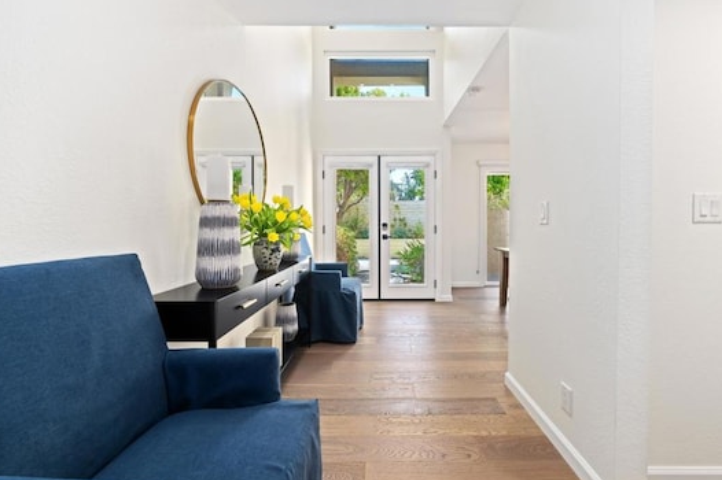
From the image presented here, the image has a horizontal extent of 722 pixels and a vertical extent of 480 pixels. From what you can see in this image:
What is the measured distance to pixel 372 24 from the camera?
2870 millimetres

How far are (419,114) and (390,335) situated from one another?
3367 millimetres

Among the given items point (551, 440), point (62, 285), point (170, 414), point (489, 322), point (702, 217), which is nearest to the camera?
point (62, 285)

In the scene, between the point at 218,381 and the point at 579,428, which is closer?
the point at 218,381

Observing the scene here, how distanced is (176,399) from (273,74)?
3.17 m

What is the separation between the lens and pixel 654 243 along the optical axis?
5.60 ft

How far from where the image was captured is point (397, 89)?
6086 millimetres

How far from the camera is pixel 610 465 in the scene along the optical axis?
5.11 ft

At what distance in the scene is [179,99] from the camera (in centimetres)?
209

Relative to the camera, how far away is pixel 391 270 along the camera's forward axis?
239 inches

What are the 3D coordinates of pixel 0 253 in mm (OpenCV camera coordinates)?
(-967, 34, 1151)

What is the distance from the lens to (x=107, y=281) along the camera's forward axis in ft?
4.29

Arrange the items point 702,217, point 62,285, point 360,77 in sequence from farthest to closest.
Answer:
point 360,77 → point 702,217 → point 62,285

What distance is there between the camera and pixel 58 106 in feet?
4.34

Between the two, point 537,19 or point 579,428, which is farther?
point 537,19

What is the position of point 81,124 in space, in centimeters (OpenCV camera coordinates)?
(-94, -39, 143)

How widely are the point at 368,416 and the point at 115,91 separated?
2030 mm

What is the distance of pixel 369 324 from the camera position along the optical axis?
4.63m

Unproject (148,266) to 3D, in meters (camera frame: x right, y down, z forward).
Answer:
(-0.93, 0.12, 1.86)

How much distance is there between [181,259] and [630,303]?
6.70 feet

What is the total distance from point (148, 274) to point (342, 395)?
1454 mm

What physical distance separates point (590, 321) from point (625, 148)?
2.34ft
